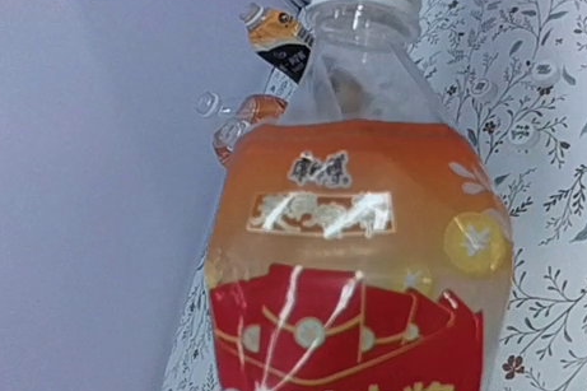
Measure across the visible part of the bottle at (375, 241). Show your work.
True size ~ 4.8 cm
Opposite edges: (210, 241), (511, 241)
Size in pixels = 511 - 210 = 301 px
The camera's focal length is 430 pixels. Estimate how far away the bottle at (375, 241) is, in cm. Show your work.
Distance = focal length * true size / size in pixels = 430 * 4.8 / 301 = 6.9 cm
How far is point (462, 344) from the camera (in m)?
0.062
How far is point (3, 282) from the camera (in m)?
0.508
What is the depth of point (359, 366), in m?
0.061
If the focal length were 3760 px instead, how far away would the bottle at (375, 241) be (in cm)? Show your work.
Distance = focal length * true size / size in pixels = 3760 * 4.8 / 301 = 60.0 cm
